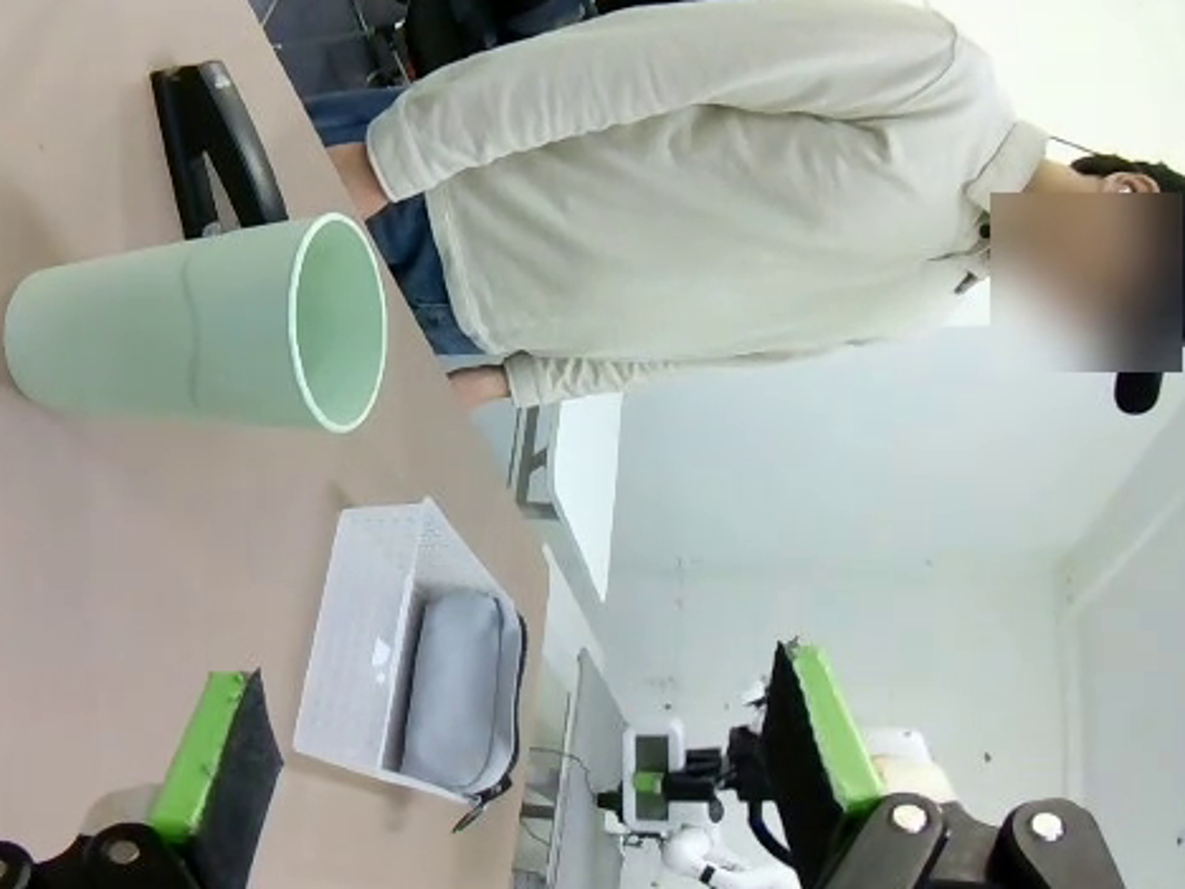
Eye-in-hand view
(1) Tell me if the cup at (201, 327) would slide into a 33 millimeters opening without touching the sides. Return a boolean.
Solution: False
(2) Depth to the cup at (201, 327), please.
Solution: Maybe 334 millimeters.
